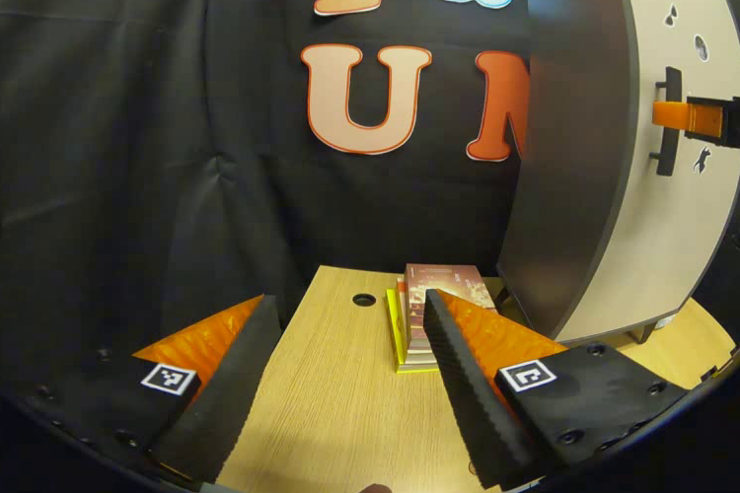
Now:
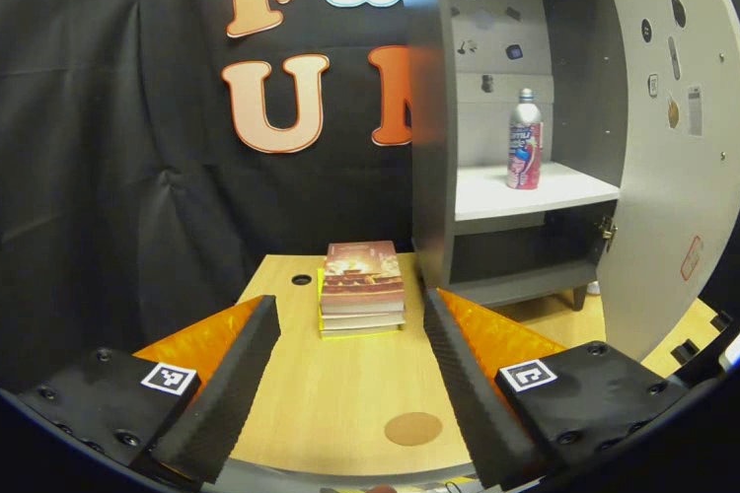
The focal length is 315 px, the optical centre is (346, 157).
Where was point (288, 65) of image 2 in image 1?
[384, 55]
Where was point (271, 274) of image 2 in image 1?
[327, 290]
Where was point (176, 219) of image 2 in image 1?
[220, 215]
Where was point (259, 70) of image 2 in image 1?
[348, 56]
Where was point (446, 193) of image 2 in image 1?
[606, 218]
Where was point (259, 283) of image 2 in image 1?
[314, 299]
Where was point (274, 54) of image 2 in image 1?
[366, 41]
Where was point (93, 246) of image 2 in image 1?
[117, 239]
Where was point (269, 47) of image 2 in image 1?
[360, 33]
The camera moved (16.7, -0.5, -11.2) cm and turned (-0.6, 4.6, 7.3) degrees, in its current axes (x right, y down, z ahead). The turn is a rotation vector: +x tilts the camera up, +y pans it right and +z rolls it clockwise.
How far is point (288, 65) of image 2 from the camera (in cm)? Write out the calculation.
Match in image 1: (384, 55)
Lens distortion: too large to triangulate
Depth ≈ 89.9 cm
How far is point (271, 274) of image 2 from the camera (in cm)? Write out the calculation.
Match in image 1: (327, 290)
Lens distortion: too large to triangulate
Depth ≈ 88.6 cm
